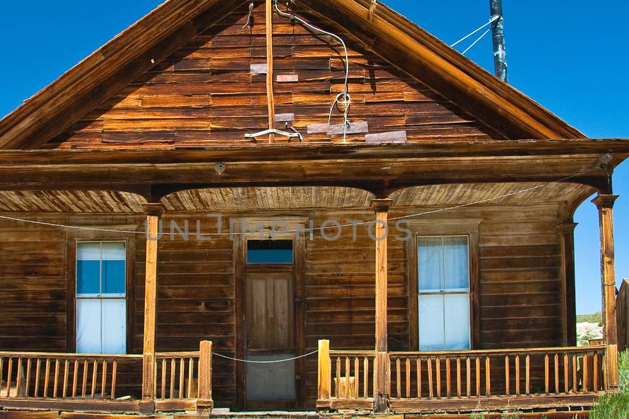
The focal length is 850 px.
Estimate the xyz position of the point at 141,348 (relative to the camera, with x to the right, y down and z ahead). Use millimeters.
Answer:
(-2622, 2112, 12704)

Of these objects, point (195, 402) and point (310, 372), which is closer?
point (195, 402)

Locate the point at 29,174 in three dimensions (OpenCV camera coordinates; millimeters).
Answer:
(-3756, -469, 11024)

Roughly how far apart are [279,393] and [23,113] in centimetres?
559

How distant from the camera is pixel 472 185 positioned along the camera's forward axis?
11485mm

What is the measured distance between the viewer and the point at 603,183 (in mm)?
11129

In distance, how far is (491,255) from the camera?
13023mm

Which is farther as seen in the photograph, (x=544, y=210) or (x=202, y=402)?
(x=544, y=210)

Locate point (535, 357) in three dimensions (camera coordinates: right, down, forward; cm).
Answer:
(336, 225, 1300)

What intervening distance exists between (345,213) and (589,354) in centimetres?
410

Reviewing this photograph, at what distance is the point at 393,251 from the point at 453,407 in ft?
10.2

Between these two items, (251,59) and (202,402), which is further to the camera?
(251,59)

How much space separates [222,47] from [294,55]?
1111 mm

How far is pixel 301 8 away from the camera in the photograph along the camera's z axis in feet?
43.1

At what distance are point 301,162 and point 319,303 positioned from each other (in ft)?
9.66

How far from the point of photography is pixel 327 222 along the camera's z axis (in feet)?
43.1

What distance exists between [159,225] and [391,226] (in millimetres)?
3606

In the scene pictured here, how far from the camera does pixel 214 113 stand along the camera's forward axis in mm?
12688

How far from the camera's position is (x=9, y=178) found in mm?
11057

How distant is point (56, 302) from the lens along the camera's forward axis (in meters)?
12.9

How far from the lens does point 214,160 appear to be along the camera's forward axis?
10.9 m
